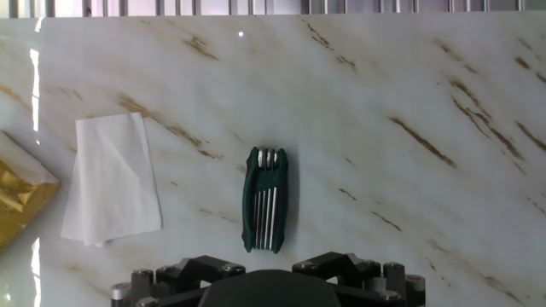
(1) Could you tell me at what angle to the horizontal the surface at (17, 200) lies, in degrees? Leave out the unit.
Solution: 25
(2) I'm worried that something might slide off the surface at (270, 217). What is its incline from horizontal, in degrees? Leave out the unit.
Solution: 2
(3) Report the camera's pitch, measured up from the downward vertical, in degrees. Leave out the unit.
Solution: 1
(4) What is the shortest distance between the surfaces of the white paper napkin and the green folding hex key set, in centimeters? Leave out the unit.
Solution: 9.2
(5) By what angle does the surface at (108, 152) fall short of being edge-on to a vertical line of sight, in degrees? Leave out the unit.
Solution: 83
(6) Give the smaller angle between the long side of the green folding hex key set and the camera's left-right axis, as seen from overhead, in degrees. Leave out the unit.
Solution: 90
